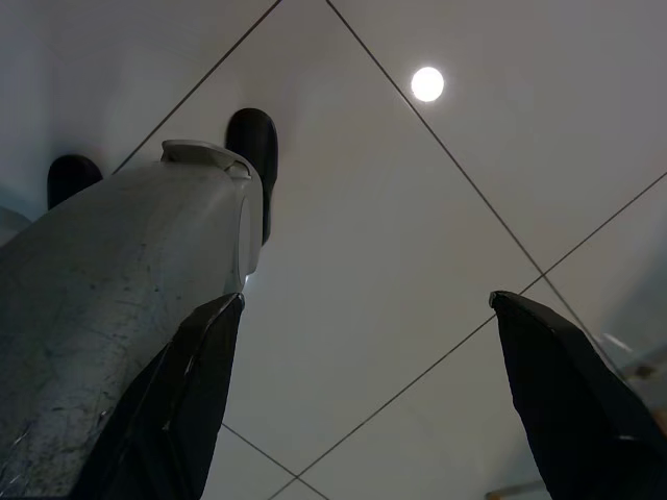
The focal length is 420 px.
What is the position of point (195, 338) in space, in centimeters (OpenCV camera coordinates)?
(-2.7, 1.8, 8.3)

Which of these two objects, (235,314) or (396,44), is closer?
(235,314)

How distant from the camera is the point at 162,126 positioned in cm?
58.7

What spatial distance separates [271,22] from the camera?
0.571 m

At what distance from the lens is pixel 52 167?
56.8cm

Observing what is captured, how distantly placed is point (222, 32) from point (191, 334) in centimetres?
58.3

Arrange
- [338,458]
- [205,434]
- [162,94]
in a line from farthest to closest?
1. [338,458]
2. [162,94]
3. [205,434]

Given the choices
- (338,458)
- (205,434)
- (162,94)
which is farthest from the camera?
(338,458)

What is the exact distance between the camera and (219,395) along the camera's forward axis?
0.302 feet

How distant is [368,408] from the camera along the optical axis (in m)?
0.795

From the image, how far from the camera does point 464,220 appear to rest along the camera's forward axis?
0.685 metres

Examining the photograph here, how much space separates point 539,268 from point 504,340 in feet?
2.263

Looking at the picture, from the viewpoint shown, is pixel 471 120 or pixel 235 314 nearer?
pixel 235 314

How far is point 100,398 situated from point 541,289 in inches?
30.21

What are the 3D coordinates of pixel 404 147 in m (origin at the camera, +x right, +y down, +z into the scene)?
(0.107, -0.145, 0.638)

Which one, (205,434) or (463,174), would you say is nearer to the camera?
(205,434)

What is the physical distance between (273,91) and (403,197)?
0.817 ft

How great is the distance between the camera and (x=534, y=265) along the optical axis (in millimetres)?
722

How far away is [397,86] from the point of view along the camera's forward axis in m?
0.613

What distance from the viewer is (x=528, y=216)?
698mm

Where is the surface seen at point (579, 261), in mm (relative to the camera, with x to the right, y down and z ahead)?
(426, 32, 730)

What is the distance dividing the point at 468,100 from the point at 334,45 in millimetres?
215

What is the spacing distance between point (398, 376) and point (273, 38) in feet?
1.958
